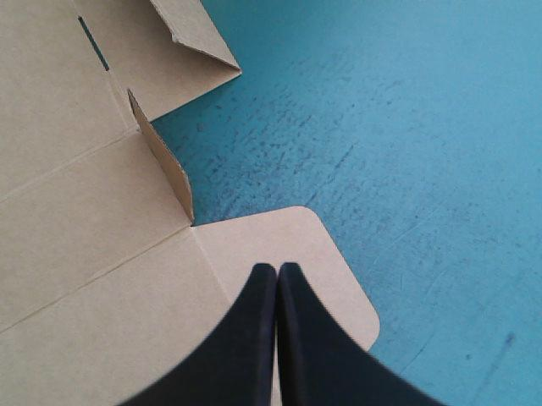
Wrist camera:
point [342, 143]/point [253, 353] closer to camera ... point [253, 353]
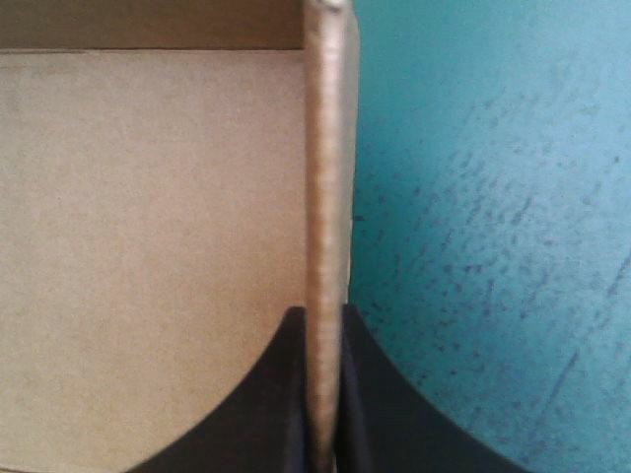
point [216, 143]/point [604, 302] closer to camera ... point [216, 143]
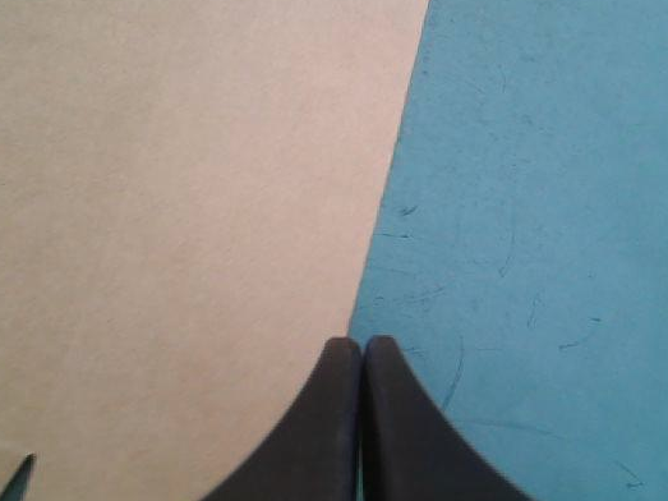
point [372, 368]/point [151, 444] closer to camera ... point [372, 368]
